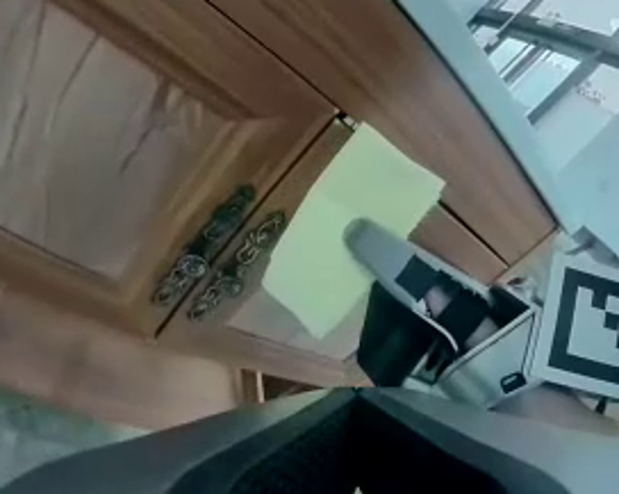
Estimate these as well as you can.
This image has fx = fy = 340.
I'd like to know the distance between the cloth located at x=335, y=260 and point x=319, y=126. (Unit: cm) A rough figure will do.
9 cm.
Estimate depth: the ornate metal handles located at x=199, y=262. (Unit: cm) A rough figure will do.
27 cm.
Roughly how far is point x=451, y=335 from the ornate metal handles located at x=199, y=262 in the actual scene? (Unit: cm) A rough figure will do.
19 cm.
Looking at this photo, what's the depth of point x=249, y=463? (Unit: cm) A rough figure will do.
7 cm.
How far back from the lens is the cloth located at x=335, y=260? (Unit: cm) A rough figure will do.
24 cm.
